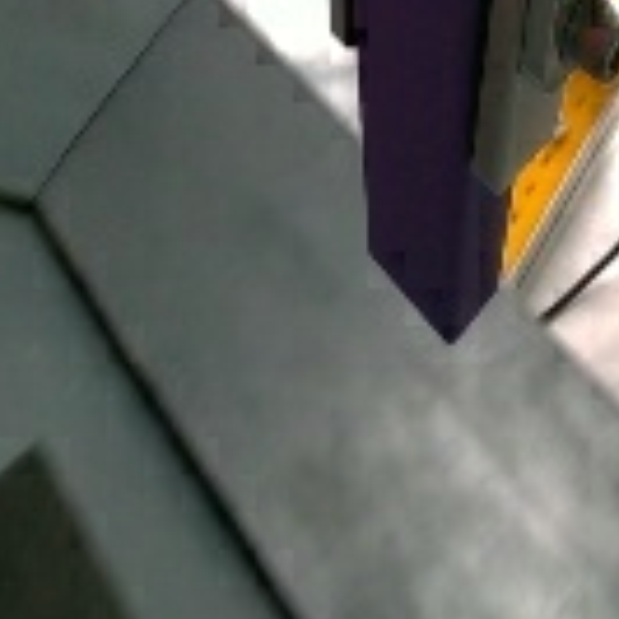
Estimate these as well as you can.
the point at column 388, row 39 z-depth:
5.4 inches
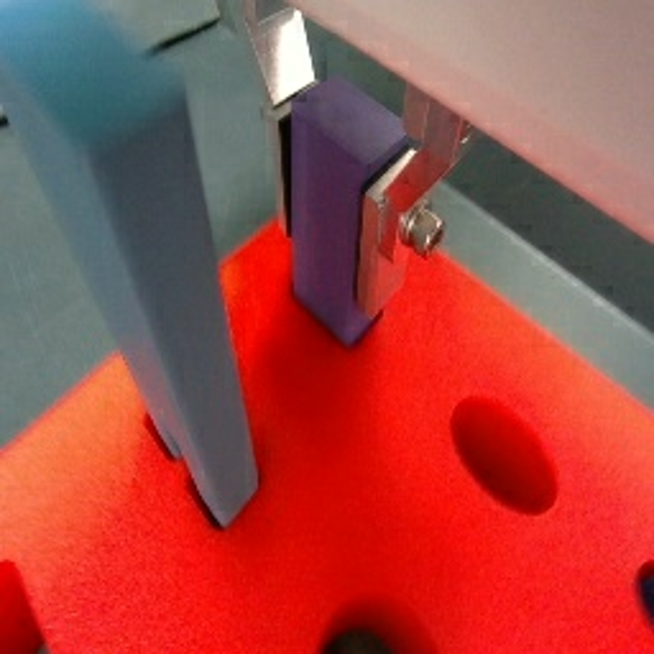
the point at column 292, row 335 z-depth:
6.2 inches
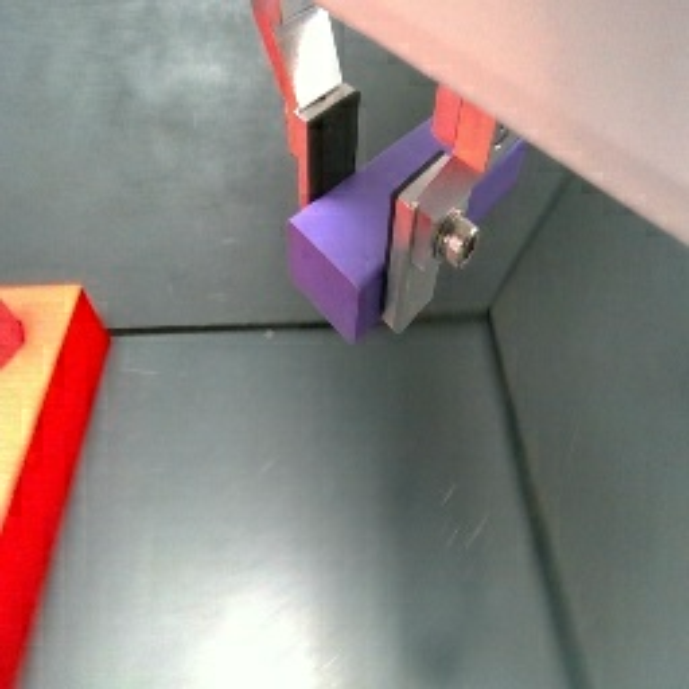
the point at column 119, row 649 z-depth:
9.5 inches
